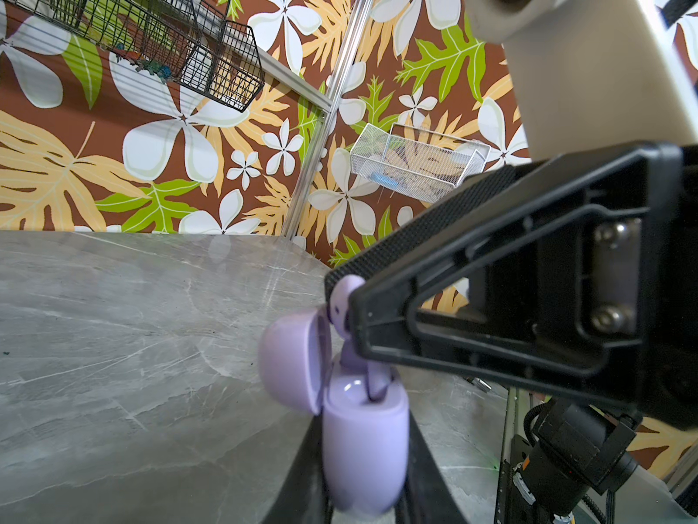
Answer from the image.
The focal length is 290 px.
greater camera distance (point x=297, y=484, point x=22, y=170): point x=22, y=170
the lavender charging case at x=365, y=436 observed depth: 2.4 inches
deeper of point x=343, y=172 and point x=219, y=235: point x=343, y=172
